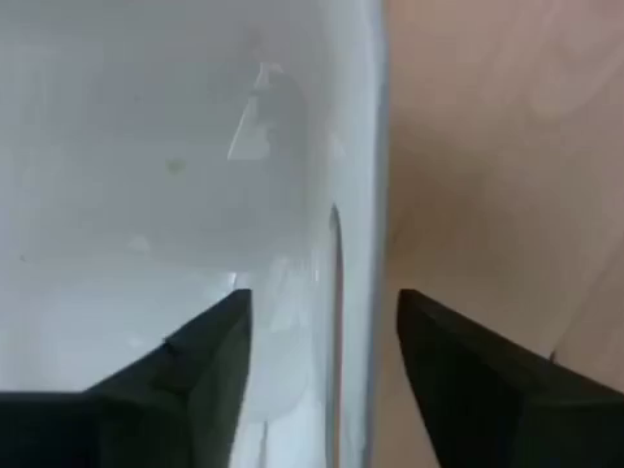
Input: Depth reading at the surface at (588,53)?
Output: ~127 mm
Input: Checking: how far is the surface at (339,78) from my camera right now?
Output: ~118 mm
Input: Which one is farther, camera-wise: the surface at (113,39) or the surface at (486,230)?
Output: The surface at (486,230)
